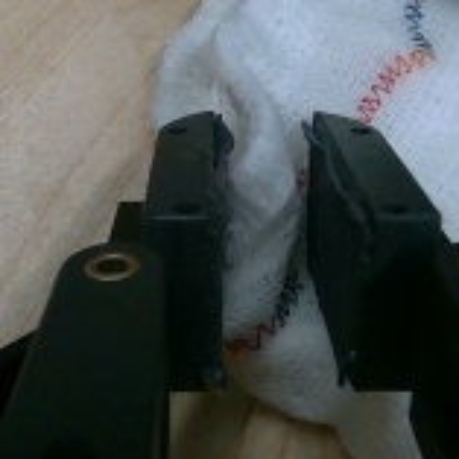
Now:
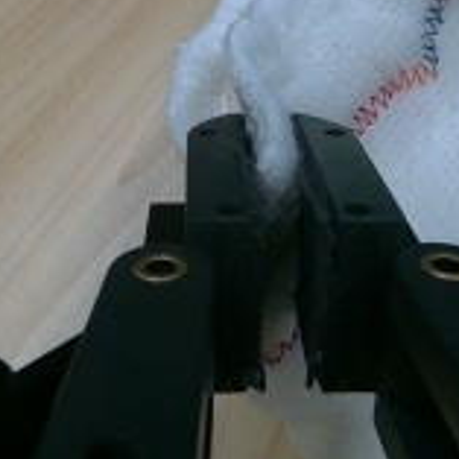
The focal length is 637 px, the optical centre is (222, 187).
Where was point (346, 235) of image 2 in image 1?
on the gripper
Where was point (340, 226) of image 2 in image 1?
on the gripper
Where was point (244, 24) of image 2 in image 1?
moved
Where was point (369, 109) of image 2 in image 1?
moved
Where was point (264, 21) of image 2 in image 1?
moved
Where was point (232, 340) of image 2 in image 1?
on the gripper
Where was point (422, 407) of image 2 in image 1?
on the gripper
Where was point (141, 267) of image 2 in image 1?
on the gripper
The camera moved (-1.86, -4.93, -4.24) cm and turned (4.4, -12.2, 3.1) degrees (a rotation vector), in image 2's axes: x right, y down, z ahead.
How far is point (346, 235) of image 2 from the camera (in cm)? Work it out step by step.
In image 1: it moves with the camera, so can't triangulate
Estimated depth ≈ 7.4 cm
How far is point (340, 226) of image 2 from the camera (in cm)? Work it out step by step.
In image 1: it moves with the camera, so can't triangulate
Estimated depth ≈ 7.5 cm
